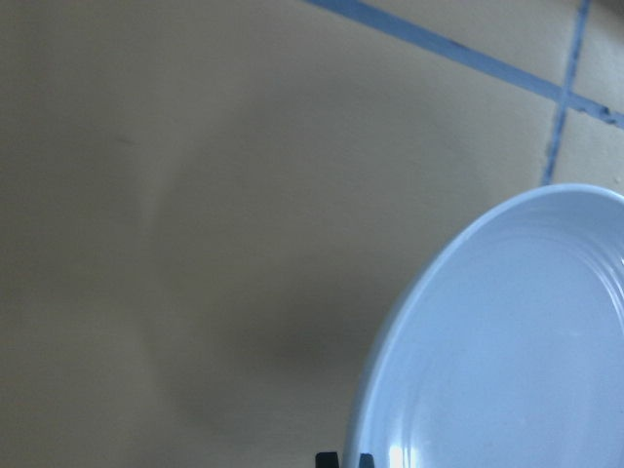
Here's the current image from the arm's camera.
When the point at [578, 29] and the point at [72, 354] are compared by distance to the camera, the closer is the point at [72, 354].
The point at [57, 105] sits 16.5 cm from the camera.
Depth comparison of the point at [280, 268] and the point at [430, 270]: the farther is the point at [280, 268].
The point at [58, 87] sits 16.4 cm from the camera.
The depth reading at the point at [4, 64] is 15.6 cm.
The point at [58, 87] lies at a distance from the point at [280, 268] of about 11.6 cm.
